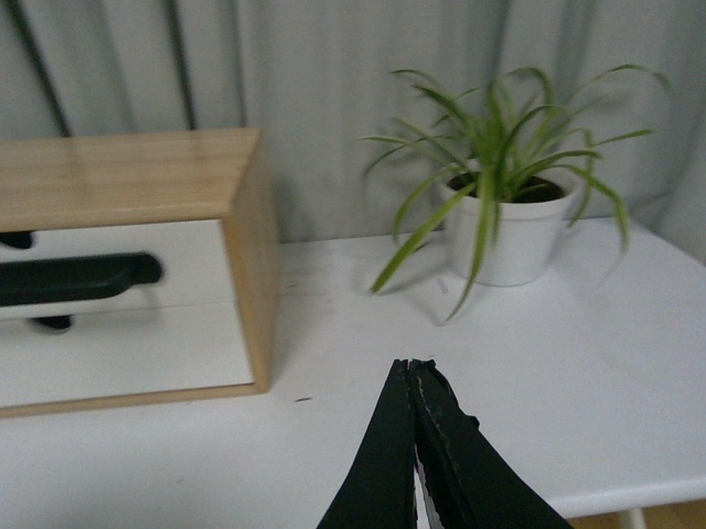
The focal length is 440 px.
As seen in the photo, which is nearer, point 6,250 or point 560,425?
point 6,250

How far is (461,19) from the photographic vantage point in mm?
591

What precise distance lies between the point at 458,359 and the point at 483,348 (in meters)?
0.036

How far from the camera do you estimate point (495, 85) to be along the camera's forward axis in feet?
2.038

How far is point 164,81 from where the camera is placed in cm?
59.0

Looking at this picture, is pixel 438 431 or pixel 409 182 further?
pixel 409 182

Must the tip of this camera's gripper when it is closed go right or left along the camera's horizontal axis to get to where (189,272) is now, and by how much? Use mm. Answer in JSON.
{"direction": "left", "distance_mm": 147}

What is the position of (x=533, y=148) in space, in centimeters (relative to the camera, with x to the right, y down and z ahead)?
(25.5, -17.3, 62.1)

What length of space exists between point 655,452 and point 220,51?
66.2cm

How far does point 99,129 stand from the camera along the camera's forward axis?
0.616 metres

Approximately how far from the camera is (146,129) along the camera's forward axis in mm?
620

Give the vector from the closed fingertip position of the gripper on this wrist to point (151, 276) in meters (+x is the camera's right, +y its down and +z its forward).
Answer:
(-0.176, -0.017, 0.265)

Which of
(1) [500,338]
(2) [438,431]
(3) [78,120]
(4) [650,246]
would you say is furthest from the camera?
(4) [650,246]

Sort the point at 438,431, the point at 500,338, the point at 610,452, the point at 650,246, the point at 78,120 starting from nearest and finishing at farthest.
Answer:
1. the point at 438,431
2. the point at 610,452
3. the point at 500,338
4. the point at 78,120
5. the point at 650,246

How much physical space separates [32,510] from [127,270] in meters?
0.217

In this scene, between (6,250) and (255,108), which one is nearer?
(6,250)

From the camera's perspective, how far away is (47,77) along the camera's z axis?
58.7cm

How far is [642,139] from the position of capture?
2.256 feet

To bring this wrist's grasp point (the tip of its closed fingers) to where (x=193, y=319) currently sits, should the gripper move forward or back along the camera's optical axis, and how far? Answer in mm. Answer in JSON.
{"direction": "forward", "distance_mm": 297}

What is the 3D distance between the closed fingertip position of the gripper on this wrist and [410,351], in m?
0.422

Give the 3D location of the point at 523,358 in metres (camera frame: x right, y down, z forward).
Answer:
(0.191, 0.100, 0.492)

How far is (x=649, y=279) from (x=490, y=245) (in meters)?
0.253

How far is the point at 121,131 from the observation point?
62.1 cm

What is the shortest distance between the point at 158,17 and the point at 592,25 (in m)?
0.576

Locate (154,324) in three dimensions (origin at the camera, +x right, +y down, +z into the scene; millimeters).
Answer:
(-180, 50, 397)

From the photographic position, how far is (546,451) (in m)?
0.390

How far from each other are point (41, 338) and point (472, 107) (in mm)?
608
